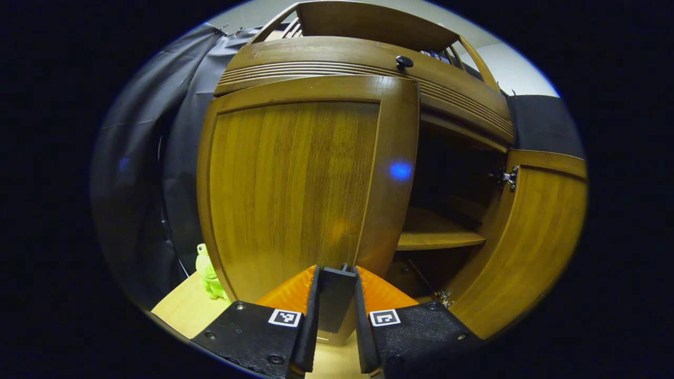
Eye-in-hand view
am i right that the green toy at 208,271 is further from camera than the spot at 268,273
A) No
B) Yes
B
I'd like to know which is nearer the camera: the spot at 424,92 or the inner shelf at 437,237.
A) the spot at 424,92
B) the inner shelf at 437,237
A
Distance from camera to the spot at 300,279: does it exceed 30 centimeters?
A) Yes
B) No
B
Next, the distance between the green toy at 208,271 and the spot at 291,257.
A) 69.6 centimeters
B) 137.8 centimeters
C) 273.0 centimeters
D) 35.1 centimeters
D
what is distance of the spot at 401,98 to the camera
A) 10.6 centimeters
B) 16.4 centimeters
C) 6.9 centimeters
A
Along the viewing direction, how far away is the spot at 480,208?
A) 12.9 centimeters
B) 26.3 centimeters
C) 53.8 centimeters
B
